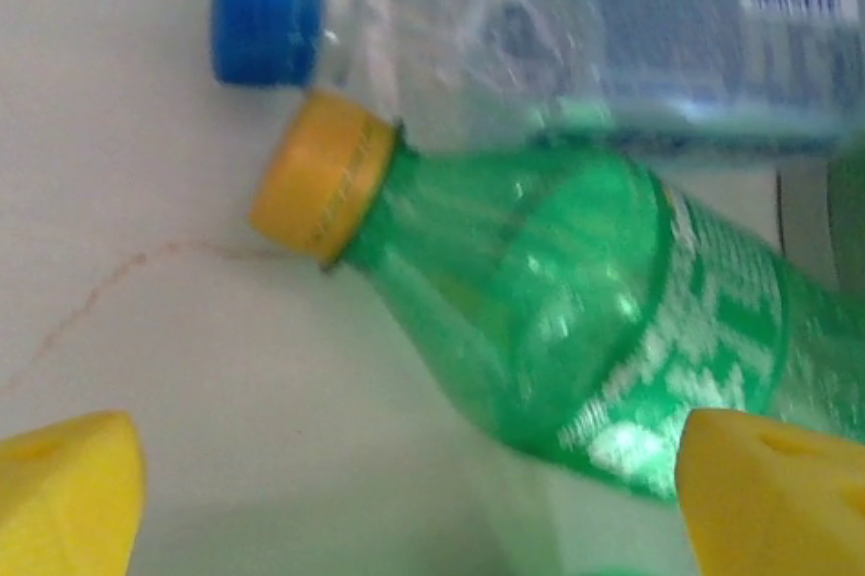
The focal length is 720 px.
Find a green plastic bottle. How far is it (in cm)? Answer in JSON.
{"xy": [580, 306], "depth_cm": 12.1}
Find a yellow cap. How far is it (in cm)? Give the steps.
Position in the image: (326, 173)
Edges: (289, 245), (359, 105)
Size in the image = √((359 - 289)² + (245 - 105)²) = 157 px
Physical size ≈ 2.8 cm
Distance = focal length × physical size / size in the image = 720 × 2.8 / 157 = 12.8 cm
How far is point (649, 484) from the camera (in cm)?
12.9
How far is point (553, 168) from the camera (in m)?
0.133
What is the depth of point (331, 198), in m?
0.124
